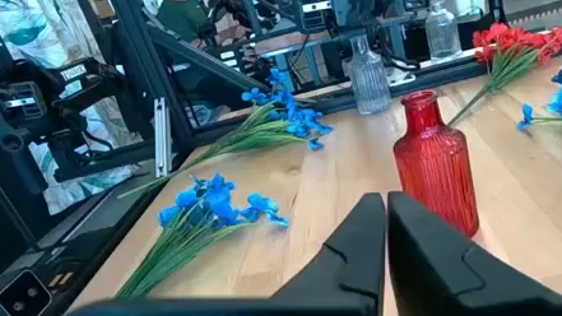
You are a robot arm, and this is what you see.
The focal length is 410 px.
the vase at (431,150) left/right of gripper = right
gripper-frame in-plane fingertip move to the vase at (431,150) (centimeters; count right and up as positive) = (5.8, -5.6)
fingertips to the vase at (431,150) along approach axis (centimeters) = 18.5
